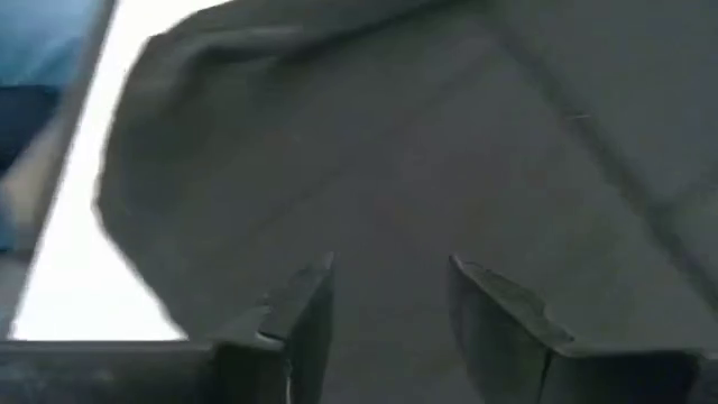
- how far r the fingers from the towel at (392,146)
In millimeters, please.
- 88 mm
